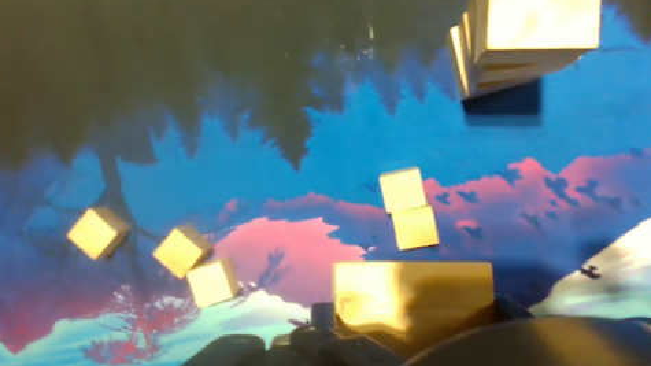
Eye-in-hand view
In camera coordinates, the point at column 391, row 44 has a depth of 493 mm.
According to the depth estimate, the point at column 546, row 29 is 294 mm from the camera.
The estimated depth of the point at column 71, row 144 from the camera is 523 mm.
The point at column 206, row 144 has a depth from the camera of 512 mm.
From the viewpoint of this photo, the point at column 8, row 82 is 525 mm away.
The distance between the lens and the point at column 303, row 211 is 508 mm.
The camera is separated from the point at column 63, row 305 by 530 mm.
